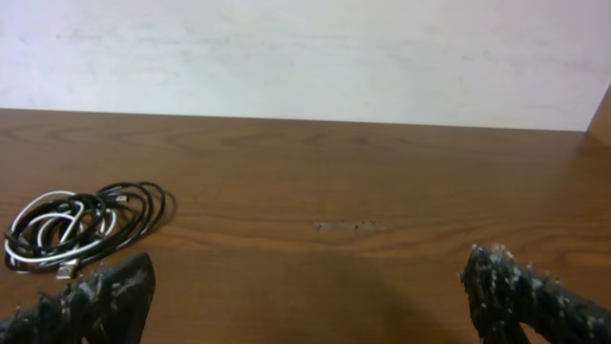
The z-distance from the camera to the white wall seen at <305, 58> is 55.8 cm.
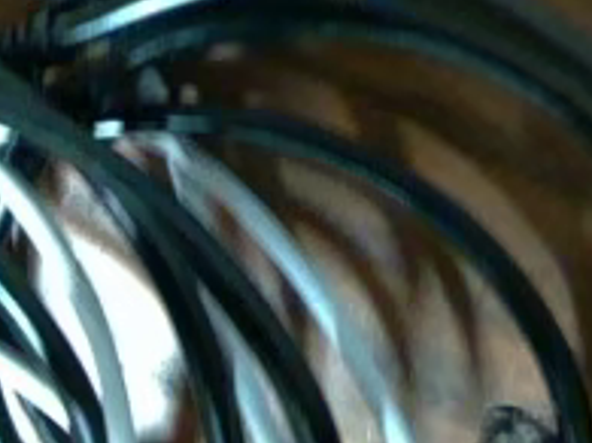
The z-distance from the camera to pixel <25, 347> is 11.0 cm.
